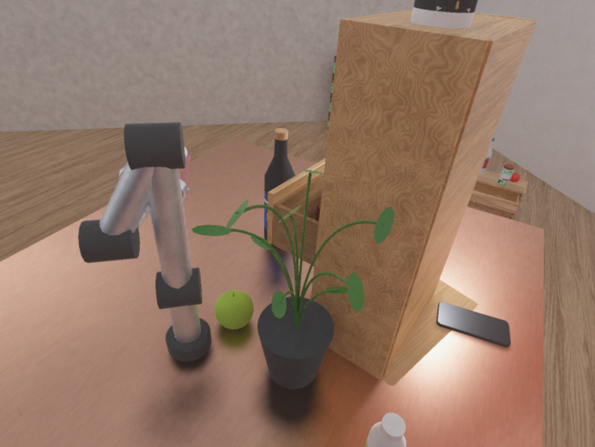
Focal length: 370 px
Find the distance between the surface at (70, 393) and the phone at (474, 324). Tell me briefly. Straight line: 77.5 cm.
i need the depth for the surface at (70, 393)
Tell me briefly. Estimated at 62.6 cm.
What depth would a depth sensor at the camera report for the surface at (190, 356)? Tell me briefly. I'd estimate 67.5 cm.
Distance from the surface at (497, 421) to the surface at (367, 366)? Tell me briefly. Somewhere around 22.9 cm.
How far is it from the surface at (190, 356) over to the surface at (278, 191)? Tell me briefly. The distance is about 33.9 cm.
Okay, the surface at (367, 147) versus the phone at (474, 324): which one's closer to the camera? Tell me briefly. Should be the surface at (367, 147).
